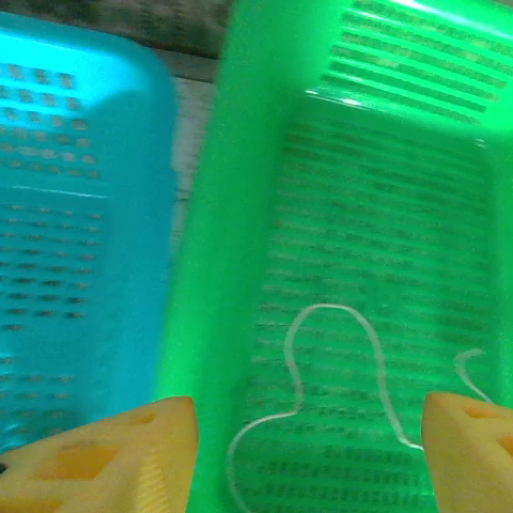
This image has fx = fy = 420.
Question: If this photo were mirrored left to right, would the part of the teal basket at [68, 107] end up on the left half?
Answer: no

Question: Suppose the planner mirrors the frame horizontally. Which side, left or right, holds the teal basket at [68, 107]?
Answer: right

